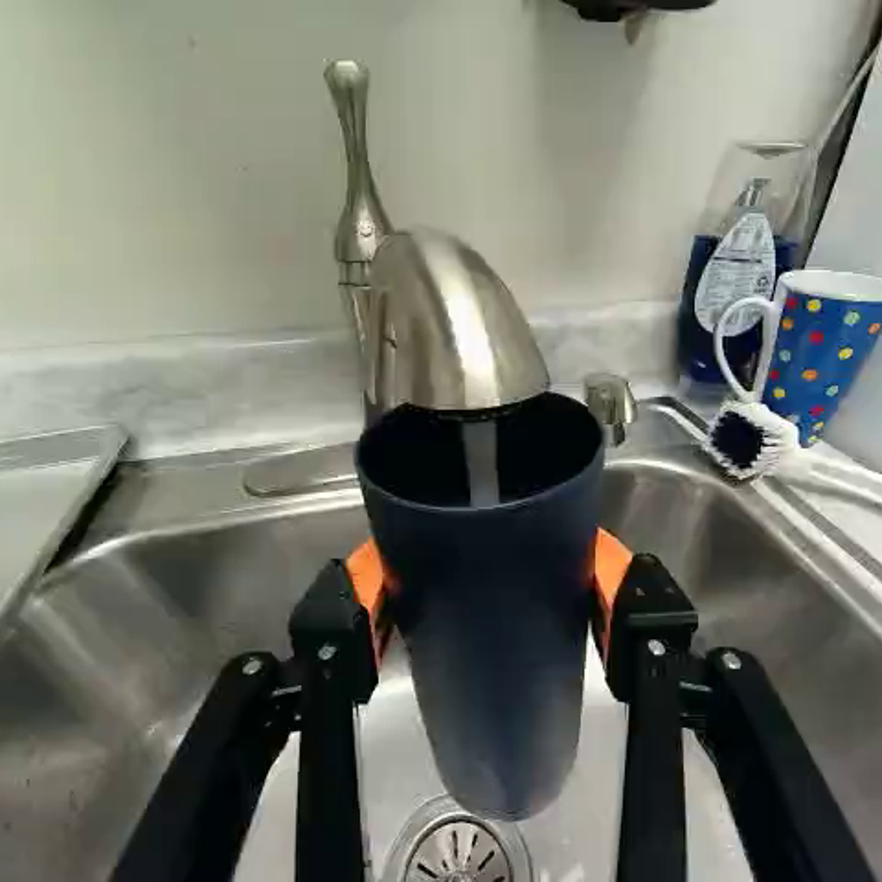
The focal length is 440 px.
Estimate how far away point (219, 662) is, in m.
0.394
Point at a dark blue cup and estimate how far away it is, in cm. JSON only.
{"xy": [827, 316], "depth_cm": 33.7}
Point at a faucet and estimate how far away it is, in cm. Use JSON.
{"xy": [443, 335], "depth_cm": 14.3}
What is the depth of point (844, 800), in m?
0.293
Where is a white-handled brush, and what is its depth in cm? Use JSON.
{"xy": [754, 441], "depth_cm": 35.4}
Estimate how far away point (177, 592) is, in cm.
35.3
